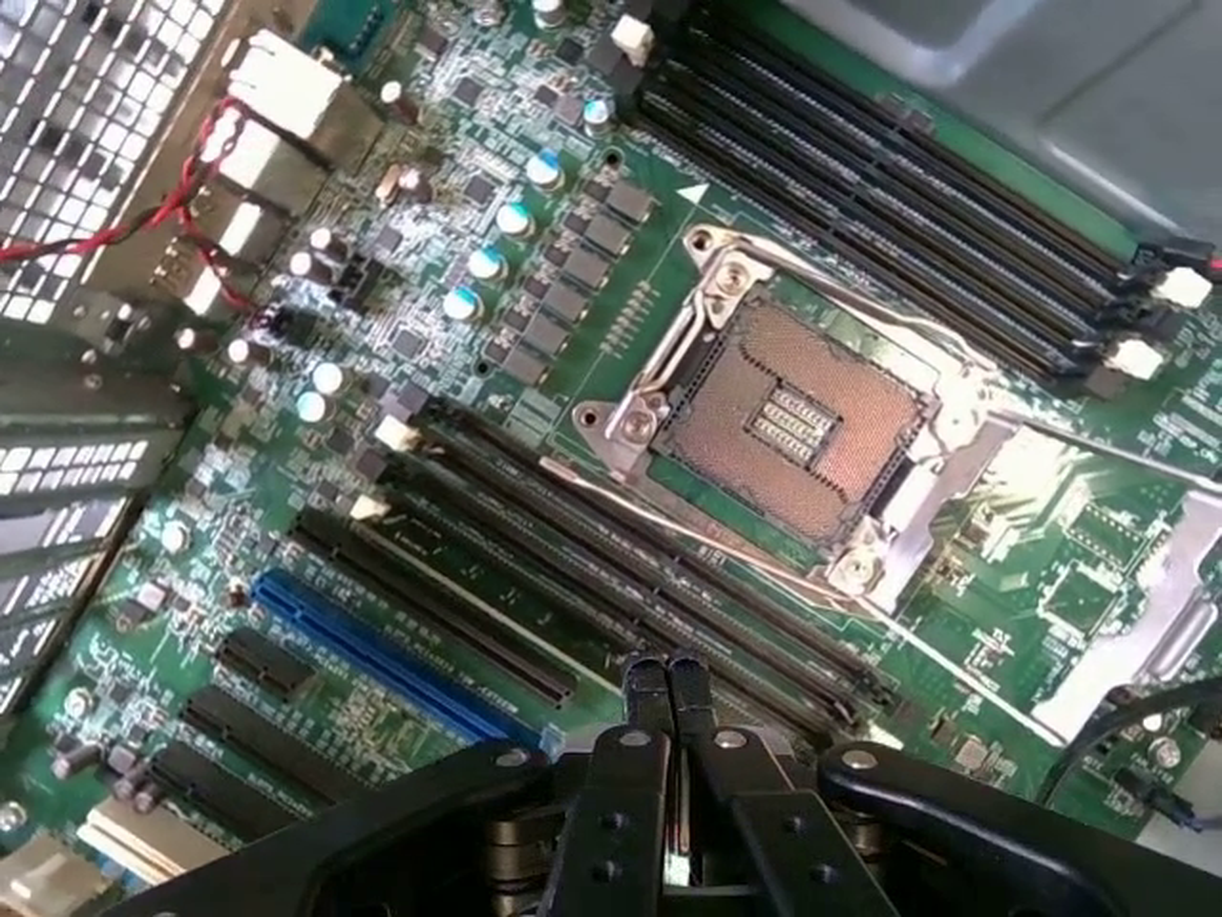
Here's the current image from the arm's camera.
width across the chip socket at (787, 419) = 5.9 centimetres
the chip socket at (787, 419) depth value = 20.3 centimetres
